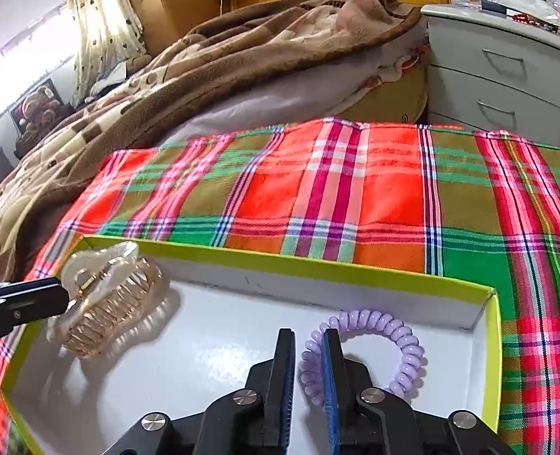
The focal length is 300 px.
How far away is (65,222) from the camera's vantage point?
30.6 cm

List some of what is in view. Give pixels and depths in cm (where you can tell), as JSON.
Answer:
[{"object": "grey nightstand", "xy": [500, 71], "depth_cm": 46.6}, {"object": "purple spiral hair tie", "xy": [365, 351]}, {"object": "box", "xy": [356, 274], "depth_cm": 12.1}]

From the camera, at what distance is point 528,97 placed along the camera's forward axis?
0.446 meters

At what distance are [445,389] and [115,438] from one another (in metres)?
0.173

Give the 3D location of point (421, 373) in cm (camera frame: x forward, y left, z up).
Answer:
(10.7, -6.1, -6.2)

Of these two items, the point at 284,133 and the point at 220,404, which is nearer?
the point at 220,404

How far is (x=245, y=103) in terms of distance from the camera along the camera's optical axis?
1.549 ft

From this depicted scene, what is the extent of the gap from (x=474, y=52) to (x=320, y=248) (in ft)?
2.228

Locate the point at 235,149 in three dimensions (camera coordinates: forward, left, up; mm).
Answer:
(271, 42, 73)

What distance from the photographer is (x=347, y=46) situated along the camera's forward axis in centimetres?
50.3

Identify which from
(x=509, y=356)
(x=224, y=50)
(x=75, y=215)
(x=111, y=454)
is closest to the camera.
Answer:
(x=111, y=454)

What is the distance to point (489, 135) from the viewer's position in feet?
0.688

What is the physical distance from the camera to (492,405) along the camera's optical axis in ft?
0.220

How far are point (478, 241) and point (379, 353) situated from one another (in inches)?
3.58

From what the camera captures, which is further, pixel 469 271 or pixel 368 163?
pixel 368 163

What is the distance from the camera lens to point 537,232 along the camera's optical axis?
0.438 feet

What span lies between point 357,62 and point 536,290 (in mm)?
557

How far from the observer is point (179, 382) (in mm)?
133
